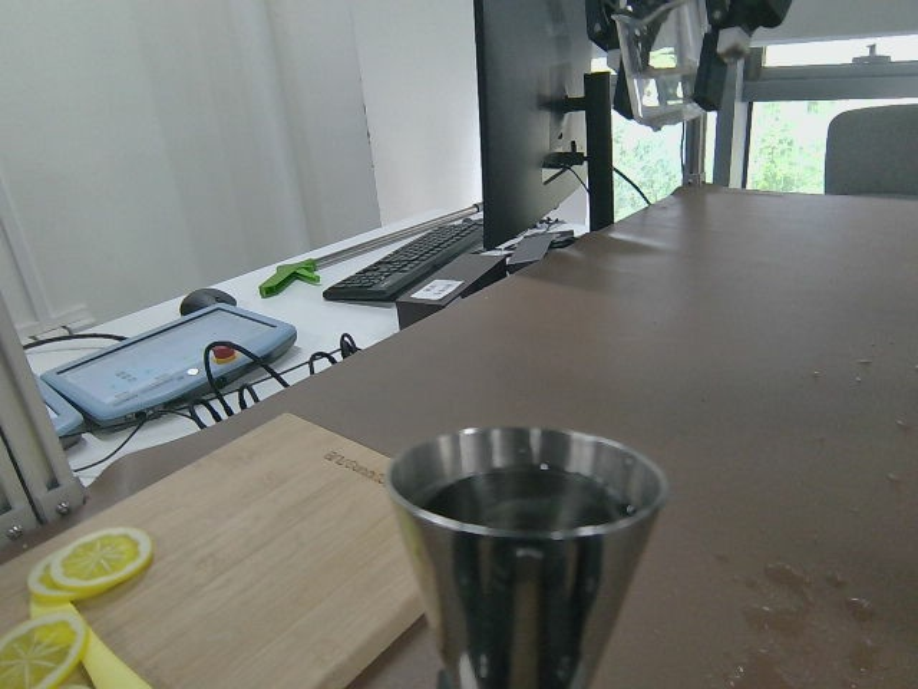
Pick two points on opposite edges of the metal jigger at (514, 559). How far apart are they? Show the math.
Actual size ≈ 3.6 cm
Endpoints: (410, 559), (637, 559)
Size in the image = 637 − 410 = 227 px
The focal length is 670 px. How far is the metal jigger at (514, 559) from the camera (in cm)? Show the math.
Depth = focal length × actual size ÷ size in the image = 670 × 3.6 ÷ 227 = 10.6 cm
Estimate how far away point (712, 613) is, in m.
0.363
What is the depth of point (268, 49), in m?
2.344
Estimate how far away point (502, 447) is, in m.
0.128
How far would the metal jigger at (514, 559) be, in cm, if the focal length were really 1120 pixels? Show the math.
Depth = focal length × actual size ÷ size in the image = 1120 × 3.6 ÷ 227 = 17.8 cm
